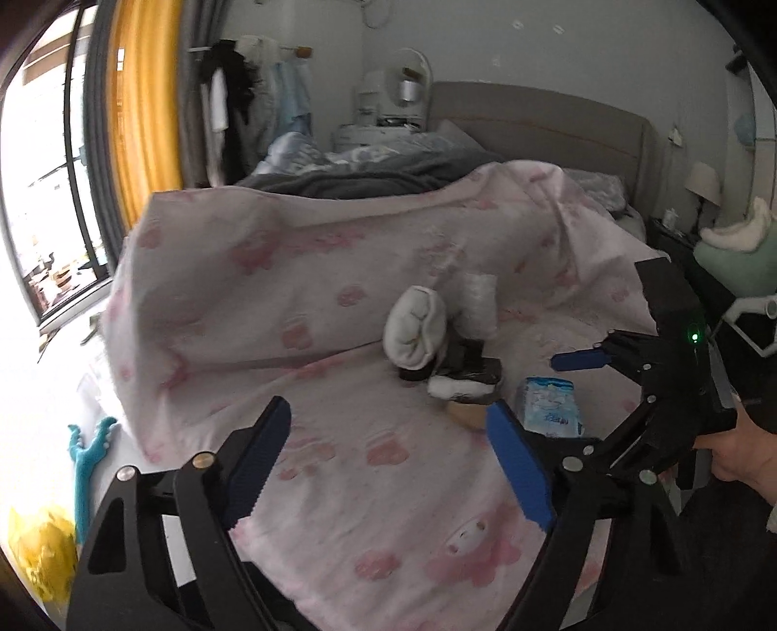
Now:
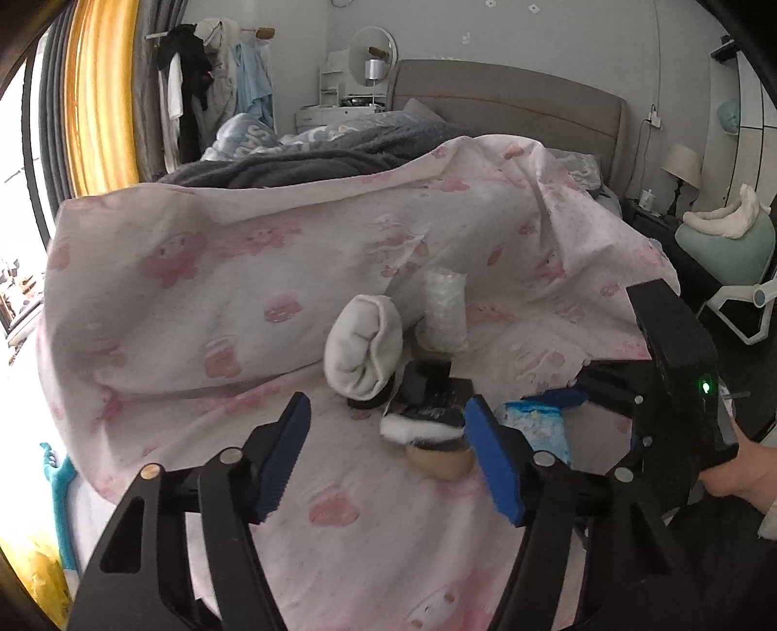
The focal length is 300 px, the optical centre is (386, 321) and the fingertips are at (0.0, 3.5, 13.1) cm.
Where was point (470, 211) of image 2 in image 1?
[501, 227]
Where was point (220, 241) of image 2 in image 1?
[293, 241]
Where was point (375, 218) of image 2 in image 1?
[424, 229]
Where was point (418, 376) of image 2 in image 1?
[459, 346]
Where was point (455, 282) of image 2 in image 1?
[488, 280]
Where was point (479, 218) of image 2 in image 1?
[508, 232]
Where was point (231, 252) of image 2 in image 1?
[303, 249]
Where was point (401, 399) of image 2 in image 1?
[445, 366]
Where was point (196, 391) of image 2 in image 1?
[267, 362]
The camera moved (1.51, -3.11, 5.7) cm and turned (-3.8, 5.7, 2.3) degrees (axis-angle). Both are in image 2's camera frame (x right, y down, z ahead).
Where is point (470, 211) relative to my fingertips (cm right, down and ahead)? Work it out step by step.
Same point in image 1: (501, 227)
Lens distortion: small
Corrected for the turn = (501, 227) rotated by (3.8, -5.7, -2.3) degrees = (466, 204)
Parallax in y = 204 - 211 = -7 px, too small to triangulate
Estimated depth ≈ 26.5 cm
Right of the camera ≈ 8.1 cm
Down from the camera ≈ -10.5 cm
Offset = (right, down, depth) - fingertips = (8.1, -10.5, 26.5) - (0.0, 3.5, 13.1) = (8.1, -14.0, 13.4) cm
Would the fingertips close on that exact spot? no
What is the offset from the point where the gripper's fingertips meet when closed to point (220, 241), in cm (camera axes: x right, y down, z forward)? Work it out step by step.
Same point in image 1: (293, 241)
Lens distortion: too large to triangulate
Estimated depth ≈ 23.2 cm
Right of the camera ≈ -14.9 cm
Down from the camera ≈ -7.2 cm
Offset = (right, down, depth) - fingertips = (-14.9, -7.2, 23.2) - (0.0, 3.5, 13.1) = (-14.9, -10.7, 10.1) cm
Would the fingertips close on that exact spot? no
